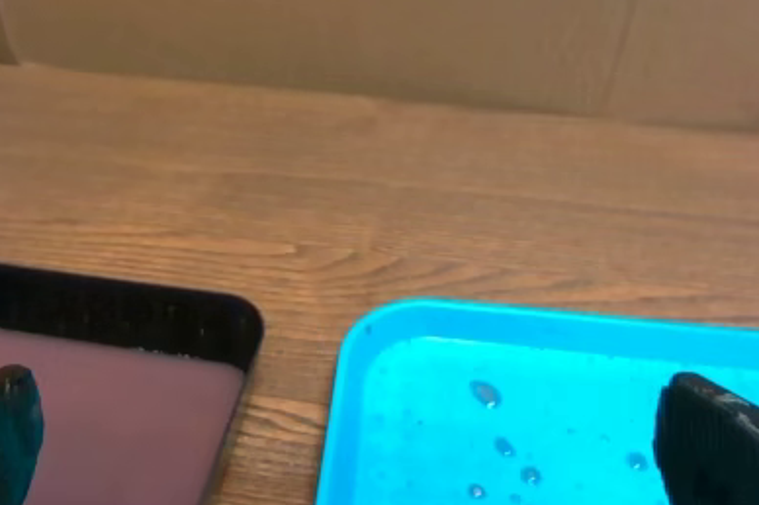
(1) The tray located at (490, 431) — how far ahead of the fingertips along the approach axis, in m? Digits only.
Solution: 0.136
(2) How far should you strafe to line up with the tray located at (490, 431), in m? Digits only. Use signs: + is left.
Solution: -0.064
